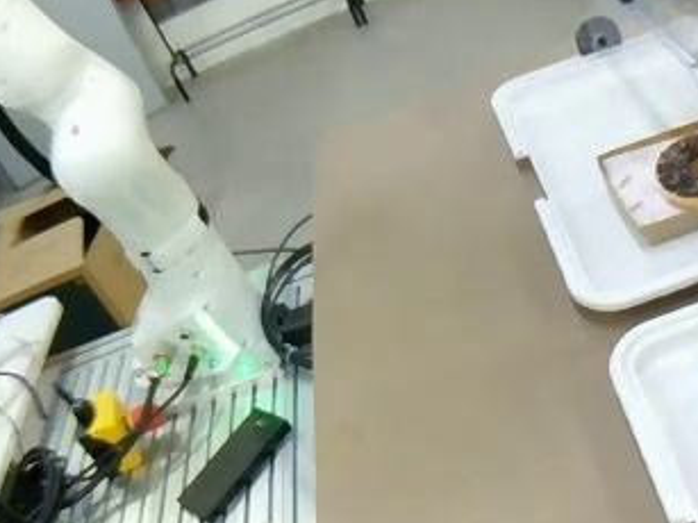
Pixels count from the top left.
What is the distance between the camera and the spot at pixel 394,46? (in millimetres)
About 3739 mm
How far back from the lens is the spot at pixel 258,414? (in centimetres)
About 96.3 cm
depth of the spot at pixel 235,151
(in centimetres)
About 355.1 cm
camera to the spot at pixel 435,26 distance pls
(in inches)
About 147.0 in
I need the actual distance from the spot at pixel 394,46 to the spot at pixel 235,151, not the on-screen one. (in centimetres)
About 88.6 cm
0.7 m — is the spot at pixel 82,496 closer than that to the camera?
Nope
